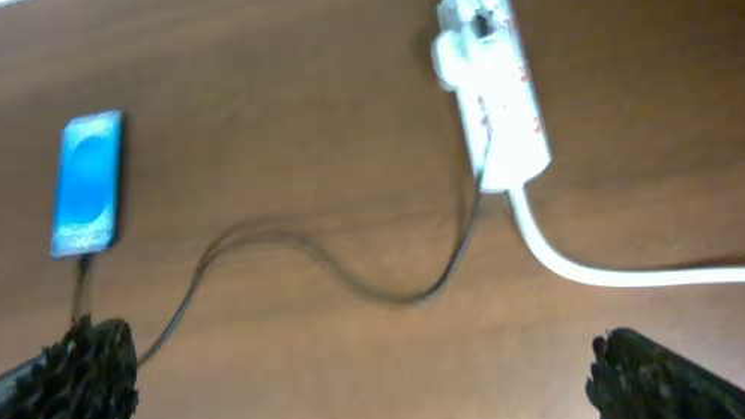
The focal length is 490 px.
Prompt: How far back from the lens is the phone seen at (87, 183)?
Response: Approximately 0.547 m

